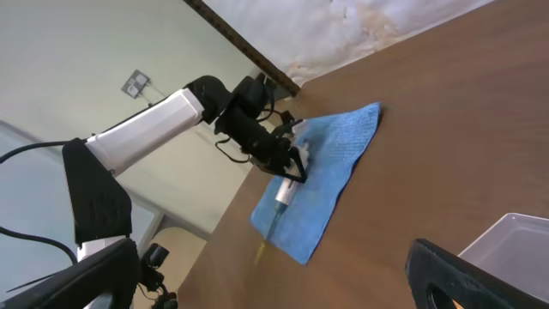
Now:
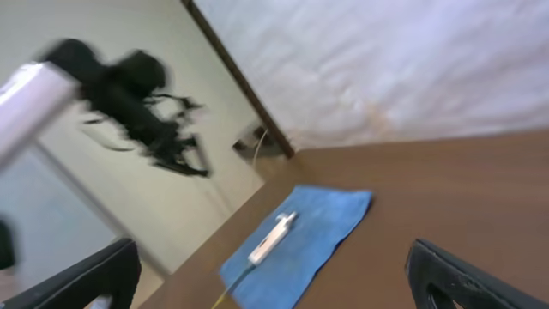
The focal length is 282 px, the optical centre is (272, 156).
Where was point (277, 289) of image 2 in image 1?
[305, 221]
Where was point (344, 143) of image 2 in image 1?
[346, 61]
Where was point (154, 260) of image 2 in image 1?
[192, 224]
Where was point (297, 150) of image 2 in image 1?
[301, 85]
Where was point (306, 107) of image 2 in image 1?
[297, 33]
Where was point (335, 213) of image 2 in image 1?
[349, 133]
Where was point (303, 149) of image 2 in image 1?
[307, 82]
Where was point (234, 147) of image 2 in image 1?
hidden
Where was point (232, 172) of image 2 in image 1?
hidden
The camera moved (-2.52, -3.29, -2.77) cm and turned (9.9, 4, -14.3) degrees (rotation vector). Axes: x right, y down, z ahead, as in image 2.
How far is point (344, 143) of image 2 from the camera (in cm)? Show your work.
Match in image 1: (346, 61)
Lens distortion: small
Without the rotation = (346, 61) rotated by (-9.9, -4, 14.3) degrees = (337, 131)
Shift in y = 131 - 143 = -12 px
Pixels from centre = 131 - 156 = -25 px
Depth = (focal length · move down - pixels from centre · move ahead) / shift = (282 · (-3.29) - (-25) · (-2.77)) / (-12) = (-927.78 - 69.25) / (-12) = -997.03 / (-12) = 83.1 cm
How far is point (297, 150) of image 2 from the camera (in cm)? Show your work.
Match in image 1: (301, 85)
Lens distortion: small
Without the rotation = (301, 85) rotated by (-9.9, -4, 14.3) degrees = (291, 142)
Shift in y = 142 - 150 = -8 px, too small to triangulate
Estimated depth ≈ 109.0 cm
